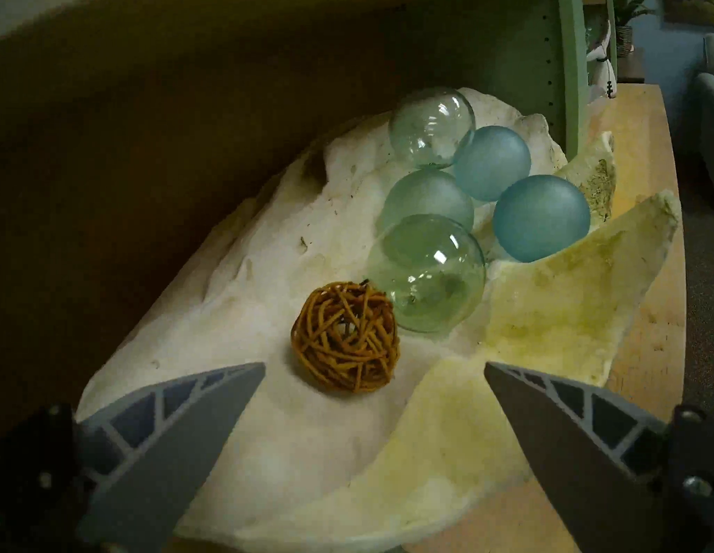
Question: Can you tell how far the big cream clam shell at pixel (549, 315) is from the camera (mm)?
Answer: 256 mm from the camera.

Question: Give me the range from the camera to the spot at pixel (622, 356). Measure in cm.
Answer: 28.5 cm.

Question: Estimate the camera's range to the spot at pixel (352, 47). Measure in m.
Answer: Roughly 0.462 m from the viewpoint.

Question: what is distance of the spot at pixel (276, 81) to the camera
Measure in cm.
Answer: Roughly 39.0 cm.

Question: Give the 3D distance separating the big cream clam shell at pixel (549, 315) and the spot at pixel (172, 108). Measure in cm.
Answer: Roughly 39.5 cm.

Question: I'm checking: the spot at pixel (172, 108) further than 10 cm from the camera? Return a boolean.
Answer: True

